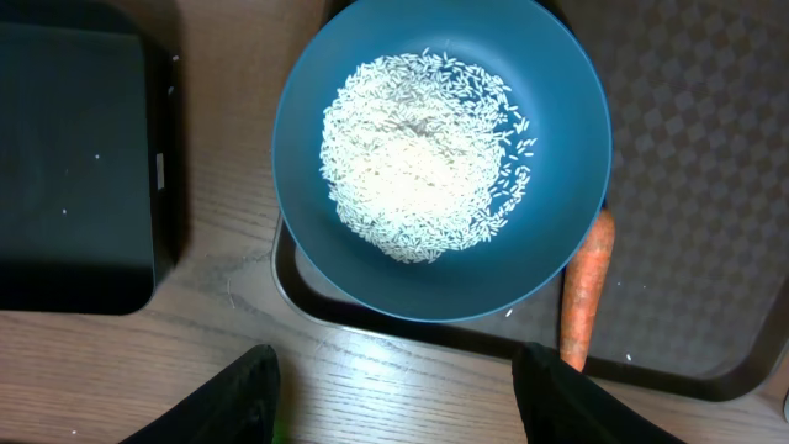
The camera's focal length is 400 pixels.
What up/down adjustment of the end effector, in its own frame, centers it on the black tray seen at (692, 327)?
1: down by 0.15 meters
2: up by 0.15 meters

1

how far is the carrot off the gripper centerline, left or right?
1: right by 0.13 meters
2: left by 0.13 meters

1

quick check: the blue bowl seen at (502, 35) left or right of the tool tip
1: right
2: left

1

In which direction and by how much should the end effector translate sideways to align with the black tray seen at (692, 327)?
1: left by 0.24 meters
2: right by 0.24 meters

2

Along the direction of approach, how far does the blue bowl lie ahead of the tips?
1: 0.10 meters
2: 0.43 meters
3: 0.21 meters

3

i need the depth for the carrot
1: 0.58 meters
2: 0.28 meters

2

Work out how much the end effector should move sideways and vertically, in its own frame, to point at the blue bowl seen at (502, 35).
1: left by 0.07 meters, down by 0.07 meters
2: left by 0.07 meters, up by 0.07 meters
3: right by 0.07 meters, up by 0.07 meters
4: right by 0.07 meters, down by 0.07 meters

3

